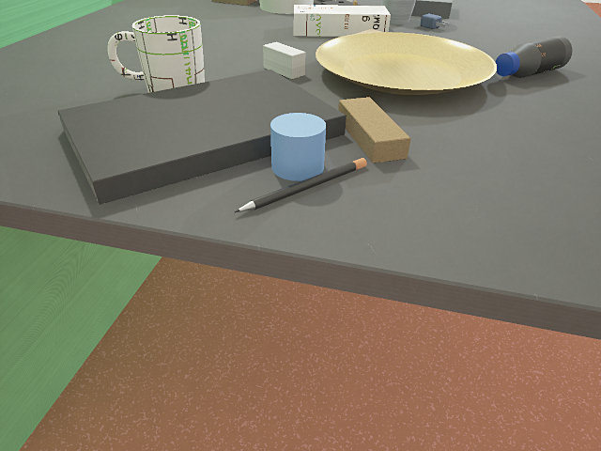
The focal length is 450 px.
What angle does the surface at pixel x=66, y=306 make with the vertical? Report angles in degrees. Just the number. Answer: 0
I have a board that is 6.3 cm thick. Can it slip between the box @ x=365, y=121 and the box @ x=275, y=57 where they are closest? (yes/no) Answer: Yes
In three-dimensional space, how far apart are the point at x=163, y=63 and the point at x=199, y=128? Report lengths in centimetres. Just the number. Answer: 13.2
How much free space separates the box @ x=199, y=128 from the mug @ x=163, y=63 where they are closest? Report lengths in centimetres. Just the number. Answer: 0.9
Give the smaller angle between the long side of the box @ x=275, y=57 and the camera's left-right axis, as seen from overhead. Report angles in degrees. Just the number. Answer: 47
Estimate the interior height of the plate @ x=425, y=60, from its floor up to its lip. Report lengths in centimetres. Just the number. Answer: 2.1
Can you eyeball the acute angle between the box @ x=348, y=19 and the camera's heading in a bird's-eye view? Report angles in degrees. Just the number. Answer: 89
